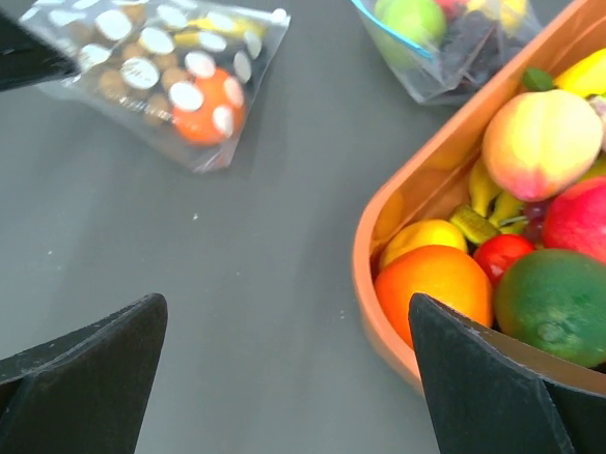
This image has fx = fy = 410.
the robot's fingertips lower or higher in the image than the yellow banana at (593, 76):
lower
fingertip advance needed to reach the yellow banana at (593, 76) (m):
0.212
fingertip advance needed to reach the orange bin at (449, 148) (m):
0.157
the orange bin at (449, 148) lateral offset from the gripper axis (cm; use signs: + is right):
11.3
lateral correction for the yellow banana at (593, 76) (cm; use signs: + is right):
22.8
